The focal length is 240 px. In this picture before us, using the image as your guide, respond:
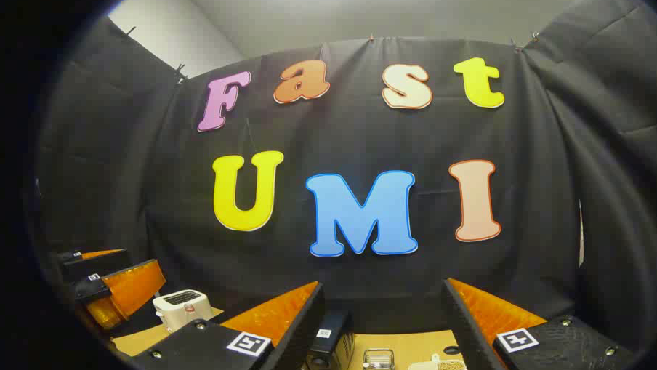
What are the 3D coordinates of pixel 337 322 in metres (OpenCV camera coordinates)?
(0.003, 0.381, 0.482)

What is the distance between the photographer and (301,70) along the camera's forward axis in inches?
34.88

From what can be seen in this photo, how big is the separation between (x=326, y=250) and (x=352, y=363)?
412 millimetres

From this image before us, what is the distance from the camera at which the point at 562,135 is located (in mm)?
516

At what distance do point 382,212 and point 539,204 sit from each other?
556 mm

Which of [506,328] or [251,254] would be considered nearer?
[506,328]

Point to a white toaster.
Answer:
(180, 307)

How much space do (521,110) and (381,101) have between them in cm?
57.7

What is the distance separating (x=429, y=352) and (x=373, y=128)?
837 millimetres

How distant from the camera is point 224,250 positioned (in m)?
0.781

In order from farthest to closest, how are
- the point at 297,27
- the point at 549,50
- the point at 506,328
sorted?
the point at 297,27 > the point at 549,50 > the point at 506,328

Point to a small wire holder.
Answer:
(378,366)

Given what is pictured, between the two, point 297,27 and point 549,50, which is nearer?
point 549,50

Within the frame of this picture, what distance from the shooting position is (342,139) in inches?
30.30

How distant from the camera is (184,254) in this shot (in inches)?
32.02

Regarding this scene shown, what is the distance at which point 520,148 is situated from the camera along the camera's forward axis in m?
0.616

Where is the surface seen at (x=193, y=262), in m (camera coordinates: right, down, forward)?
(-0.577, 0.345, 0.797)

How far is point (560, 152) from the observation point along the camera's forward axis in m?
0.519

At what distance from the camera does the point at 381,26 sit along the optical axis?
1.810 metres
